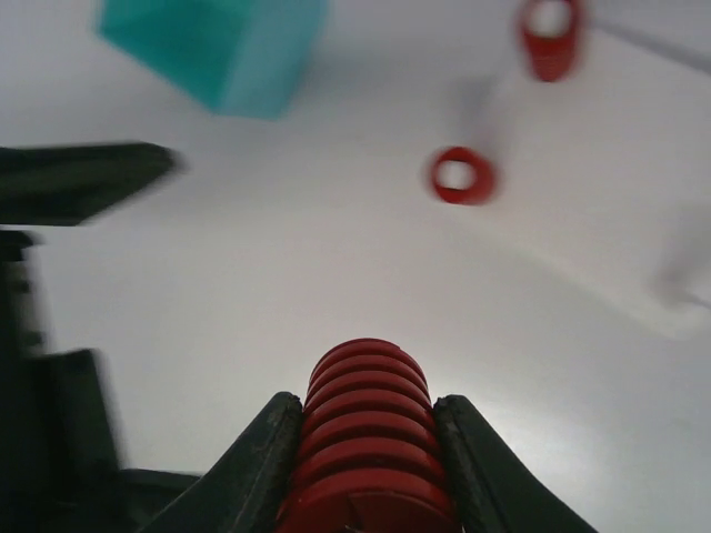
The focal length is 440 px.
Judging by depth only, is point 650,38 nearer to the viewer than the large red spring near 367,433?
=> no
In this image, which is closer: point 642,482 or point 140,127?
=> point 642,482
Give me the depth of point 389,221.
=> approx. 312 mm
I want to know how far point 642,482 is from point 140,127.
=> approx. 484 mm
